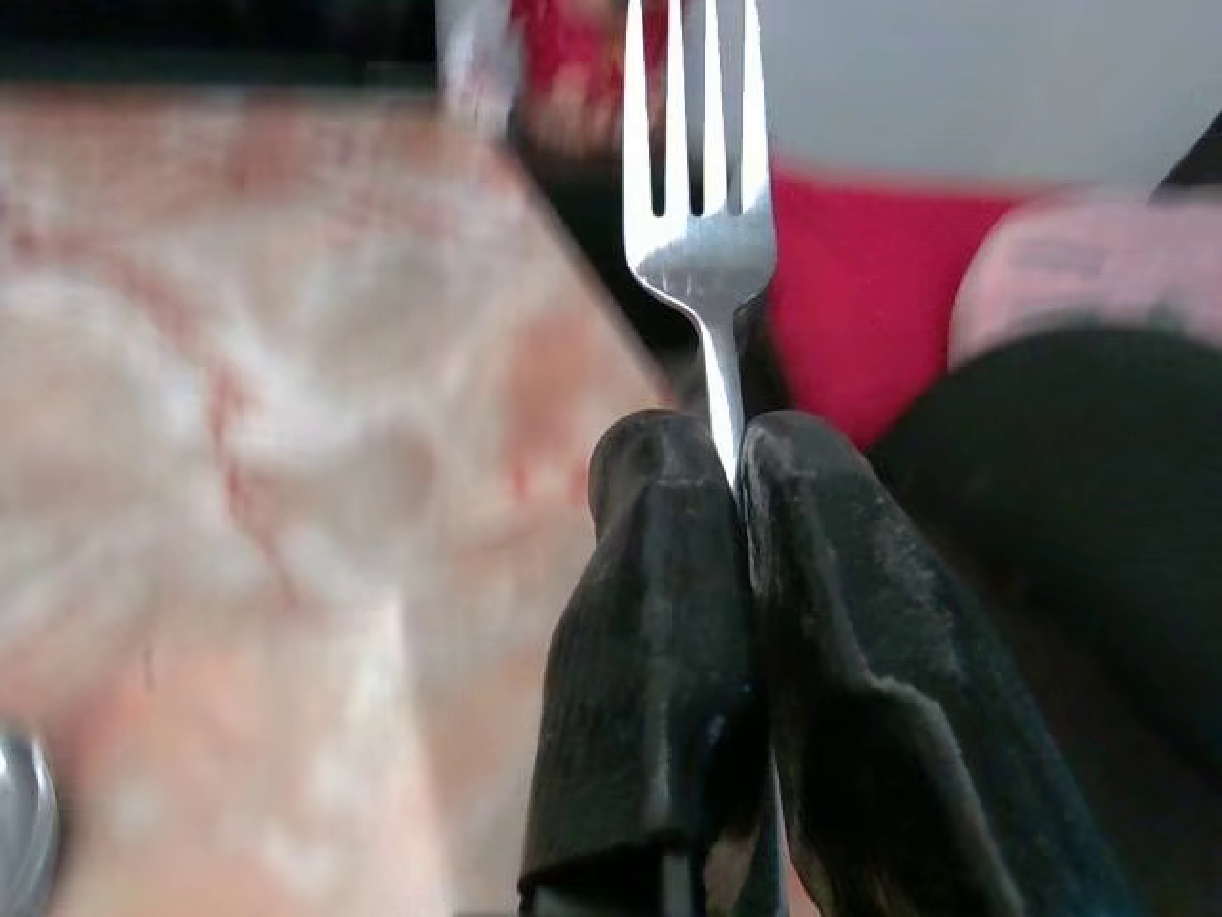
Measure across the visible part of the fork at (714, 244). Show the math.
Real size ≈ 2.4 cm
Edges: (625, 248), (775, 242)
Apparent size = sqrt((775 - 625)^2 + (248 - 242)^2) = 150 px
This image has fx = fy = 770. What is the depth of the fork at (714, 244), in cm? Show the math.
Distance = focal length * real size / apparent size = 770 * 2.4 / 150 = 12.3 cm
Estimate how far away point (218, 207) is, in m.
0.488
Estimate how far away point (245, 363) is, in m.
0.340
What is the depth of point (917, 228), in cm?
86.2
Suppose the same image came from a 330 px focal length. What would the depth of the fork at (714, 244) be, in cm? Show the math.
Distance = focal length * real size / apparent size = 330 * 2.4 / 150 = 5.3 cm
